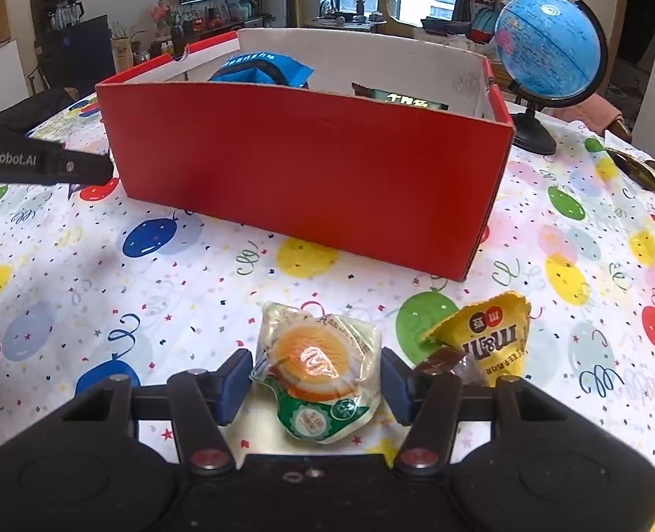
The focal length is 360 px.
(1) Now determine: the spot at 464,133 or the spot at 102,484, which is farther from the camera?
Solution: I think the spot at 464,133.
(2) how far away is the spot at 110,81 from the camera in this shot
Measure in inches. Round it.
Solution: The depth is 8 in.
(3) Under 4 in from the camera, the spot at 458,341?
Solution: No
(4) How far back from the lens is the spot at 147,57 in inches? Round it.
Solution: Somewhere near 92 in.
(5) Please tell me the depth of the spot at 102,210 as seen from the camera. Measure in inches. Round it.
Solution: It's roughly 10 in from the lens.
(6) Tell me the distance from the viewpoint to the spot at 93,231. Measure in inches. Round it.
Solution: About 10 in from the camera.
